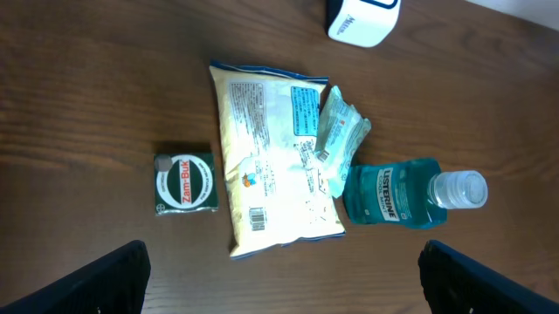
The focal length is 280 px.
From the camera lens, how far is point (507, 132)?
1.731 ft

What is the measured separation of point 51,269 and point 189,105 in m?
0.21

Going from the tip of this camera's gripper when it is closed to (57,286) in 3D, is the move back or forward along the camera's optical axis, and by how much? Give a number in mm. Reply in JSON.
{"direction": "back", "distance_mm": 33}

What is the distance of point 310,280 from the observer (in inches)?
13.68

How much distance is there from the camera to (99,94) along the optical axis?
29.9cm

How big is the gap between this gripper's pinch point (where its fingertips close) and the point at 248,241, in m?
0.21

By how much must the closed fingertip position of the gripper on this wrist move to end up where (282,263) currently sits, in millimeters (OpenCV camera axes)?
(1, 94, 243)

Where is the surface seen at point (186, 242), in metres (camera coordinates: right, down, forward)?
(-0.103, 0.092, 0.305)

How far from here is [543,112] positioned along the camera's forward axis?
58.0 cm

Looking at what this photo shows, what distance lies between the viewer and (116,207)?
0.944 feet

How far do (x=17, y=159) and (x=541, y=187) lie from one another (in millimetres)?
794

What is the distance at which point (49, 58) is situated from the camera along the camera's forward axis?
28.8cm

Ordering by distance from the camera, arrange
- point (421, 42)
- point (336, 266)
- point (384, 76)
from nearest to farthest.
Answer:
point (336, 266)
point (384, 76)
point (421, 42)

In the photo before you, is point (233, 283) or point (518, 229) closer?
point (233, 283)

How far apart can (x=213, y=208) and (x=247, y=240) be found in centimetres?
4.9

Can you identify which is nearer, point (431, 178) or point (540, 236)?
point (431, 178)

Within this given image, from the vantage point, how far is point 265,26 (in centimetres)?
38.2

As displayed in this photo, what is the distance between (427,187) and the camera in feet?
0.88

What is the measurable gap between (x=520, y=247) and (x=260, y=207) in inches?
19.11

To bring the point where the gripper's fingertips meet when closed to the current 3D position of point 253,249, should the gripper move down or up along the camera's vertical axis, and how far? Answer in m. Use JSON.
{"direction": "down", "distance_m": 0.066}

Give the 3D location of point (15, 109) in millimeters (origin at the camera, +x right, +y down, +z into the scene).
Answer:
(-258, -46, 272)

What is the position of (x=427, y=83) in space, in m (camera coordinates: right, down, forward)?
(0.244, -0.124, 0.473)

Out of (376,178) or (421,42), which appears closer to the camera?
(376,178)

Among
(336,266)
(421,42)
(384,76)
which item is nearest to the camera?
(336,266)

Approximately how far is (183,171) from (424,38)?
0.46 meters

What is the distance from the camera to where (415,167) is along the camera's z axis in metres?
0.28

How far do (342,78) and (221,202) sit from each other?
0.805ft
